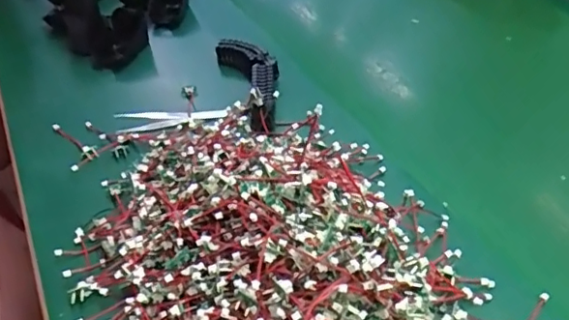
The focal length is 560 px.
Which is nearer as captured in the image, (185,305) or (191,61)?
(185,305)

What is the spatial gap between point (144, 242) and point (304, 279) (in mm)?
131

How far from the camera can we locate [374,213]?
14.56 inches

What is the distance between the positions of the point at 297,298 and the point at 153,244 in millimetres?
122

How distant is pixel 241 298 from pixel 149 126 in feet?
0.82

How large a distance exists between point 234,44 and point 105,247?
28.0 cm

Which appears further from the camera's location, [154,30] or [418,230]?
[154,30]

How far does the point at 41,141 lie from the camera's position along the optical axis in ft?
1.66

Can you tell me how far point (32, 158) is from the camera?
1.596 ft

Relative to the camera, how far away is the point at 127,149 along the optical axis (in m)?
0.50

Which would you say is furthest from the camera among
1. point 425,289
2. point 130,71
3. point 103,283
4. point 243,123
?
point 130,71

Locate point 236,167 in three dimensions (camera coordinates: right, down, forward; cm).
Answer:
(-3.4, 0.6, 39.9)

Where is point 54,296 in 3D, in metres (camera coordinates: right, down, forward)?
(-0.159, 0.094, 0.383)

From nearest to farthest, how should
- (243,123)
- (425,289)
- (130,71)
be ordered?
(425,289)
(243,123)
(130,71)

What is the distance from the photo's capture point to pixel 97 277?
38.6 cm

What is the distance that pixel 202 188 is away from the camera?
379 millimetres

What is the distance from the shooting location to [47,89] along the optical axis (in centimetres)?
58.3

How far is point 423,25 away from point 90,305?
1.16 metres

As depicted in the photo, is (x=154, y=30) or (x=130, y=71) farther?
(x=154, y=30)

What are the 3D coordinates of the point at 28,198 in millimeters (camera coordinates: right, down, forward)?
(-212, 32, 457)

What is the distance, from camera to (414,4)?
133.6 centimetres

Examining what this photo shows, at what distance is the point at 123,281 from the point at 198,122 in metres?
0.19

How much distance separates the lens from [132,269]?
1.233 feet
